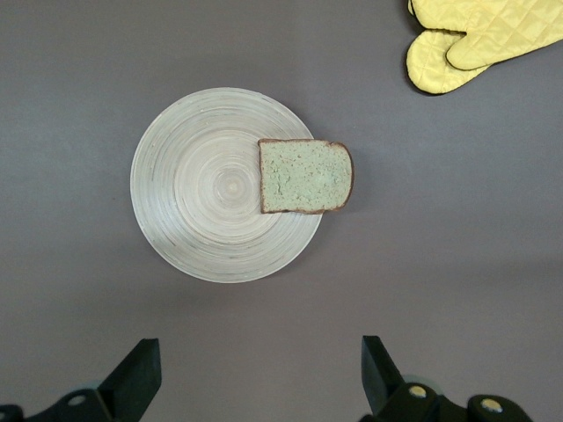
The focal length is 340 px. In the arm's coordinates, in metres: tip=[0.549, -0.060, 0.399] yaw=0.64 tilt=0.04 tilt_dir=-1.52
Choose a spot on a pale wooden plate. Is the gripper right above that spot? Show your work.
Pale wooden plate: at (207, 189)
Going straight down, the gripper lands at: (282, 225)
Offset right in the image ≈ -0.122 m
Offset up in the image ≈ 0.060 m
Image right, in the arm's axes = (cos(yaw), sin(yaw)) = (cos(0.64), sin(0.64)) = (0.802, 0.597)
Image up, in the arm's axes = (-sin(yaw), cos(yaw)) = (-0.597, 0.802)
Move = offset right × image right + offset up × image up = -0.122 × (0.802, 0.597) + 0.060 × (-0.597, 0.802) = (-0.134, -0.025) m
Goal = tip + move = (0.549, -0.060) + (-0.134, -0.025) = (0.415, -0.085) m
Length of the move = √((-0.134)² + (-0.025)²) = 0.136 m
Lined up (within 0.02 m)? 0.136 ≥ 0.02, so no
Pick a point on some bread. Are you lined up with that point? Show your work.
Bread: at (306, 175)
Going straight down, the gripper lands at: (282, 225)
Offset right in the image ≈ 0.037 m
Offset up in the image ≈ 0.080 m
Image right, in the arm's axes = (cos(yaw), sin(yaw)) = (cos(0.64), sin(0.64)) = (0.802, 0.597)
Image up, in the arm's axes = (-sin(yaw), cos(yaw)) = (-0.597, 0.802)
Move = offset right × image right + offset up × image up = 0.037 × (0.802, 0.597) + 0.080 × (-0.597, 0.802) = (-0.018, 0.086) m
Goal = tip + move = (0.549, -0.060) + (-0.018, 0.086) = (0.531, 0.026) m
Length of the move = √((-0.018)² + 0.086²) = 0.088 m
Lined up (within 0.02 m)? 0.088 ≥ 0.02, so no
